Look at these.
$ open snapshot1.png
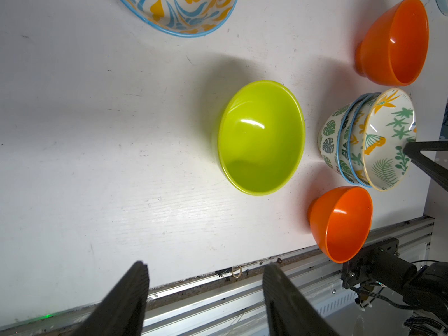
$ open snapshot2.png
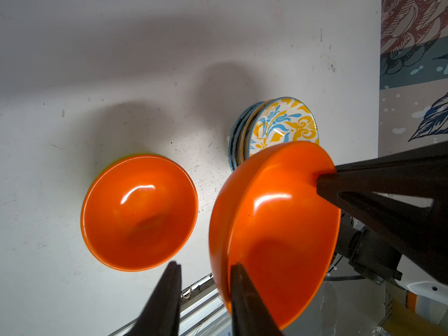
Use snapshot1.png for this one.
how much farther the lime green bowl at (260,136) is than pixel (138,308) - 163 millimeters
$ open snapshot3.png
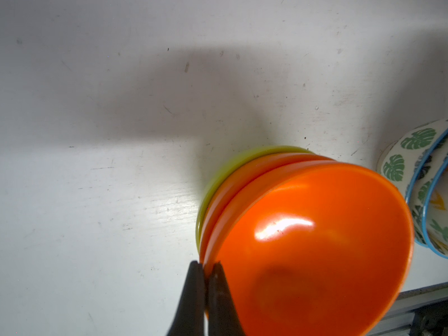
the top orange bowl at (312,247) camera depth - 138 millimeters
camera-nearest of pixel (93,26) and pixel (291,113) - Pixel (93,26)
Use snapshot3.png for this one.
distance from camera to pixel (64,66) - 126 millimeters
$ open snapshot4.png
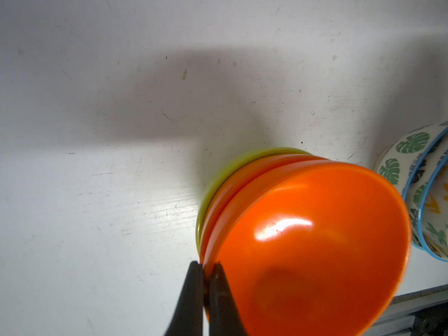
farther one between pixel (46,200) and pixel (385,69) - Pixel (385,69)
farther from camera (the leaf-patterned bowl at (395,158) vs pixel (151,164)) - The leaf-patterned bowl at (395,158)
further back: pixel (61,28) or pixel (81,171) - Pixel (81,171)
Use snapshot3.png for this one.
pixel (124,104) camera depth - 143 millimeters
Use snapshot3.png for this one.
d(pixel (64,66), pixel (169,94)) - 77 millimeters
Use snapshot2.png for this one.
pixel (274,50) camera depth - 327 millimeters
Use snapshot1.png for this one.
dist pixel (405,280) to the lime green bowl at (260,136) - 409 millimeters
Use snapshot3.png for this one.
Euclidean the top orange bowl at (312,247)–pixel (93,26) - 213 millimeters
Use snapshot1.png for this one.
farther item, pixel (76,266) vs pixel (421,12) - Pixel (421,12)
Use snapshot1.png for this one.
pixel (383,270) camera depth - 419 millimeters
